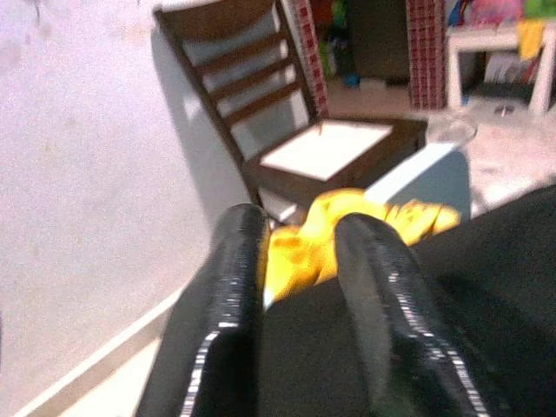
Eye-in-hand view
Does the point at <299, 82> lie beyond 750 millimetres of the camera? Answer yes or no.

Yes.

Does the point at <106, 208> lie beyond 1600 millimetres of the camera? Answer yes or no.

No.

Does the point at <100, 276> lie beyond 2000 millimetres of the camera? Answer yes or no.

No.

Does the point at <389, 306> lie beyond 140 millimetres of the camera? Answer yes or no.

No.

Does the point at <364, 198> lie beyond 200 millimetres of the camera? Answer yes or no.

Yes.

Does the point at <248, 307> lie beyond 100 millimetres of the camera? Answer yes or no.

No.

